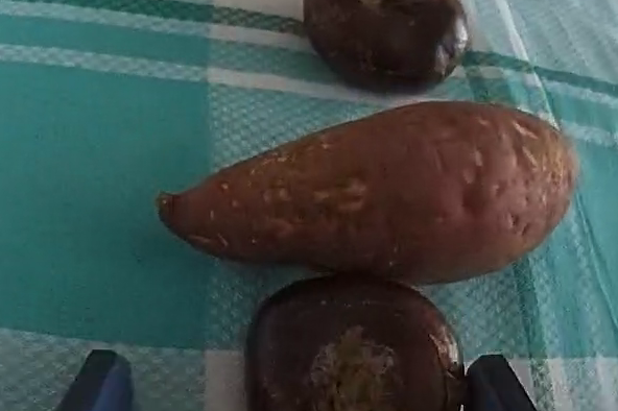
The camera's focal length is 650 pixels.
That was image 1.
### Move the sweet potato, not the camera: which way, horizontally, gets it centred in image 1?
Left.

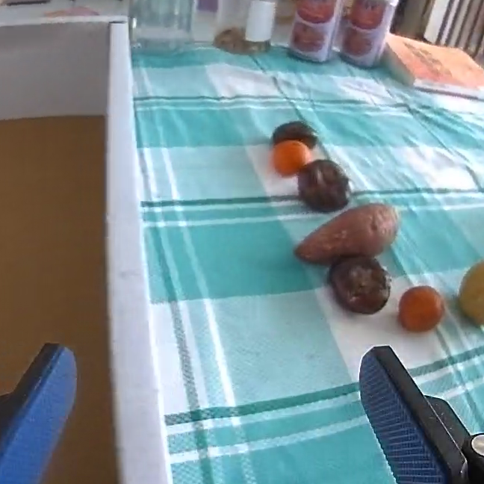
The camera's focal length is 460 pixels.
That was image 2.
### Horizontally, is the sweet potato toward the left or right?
Right.

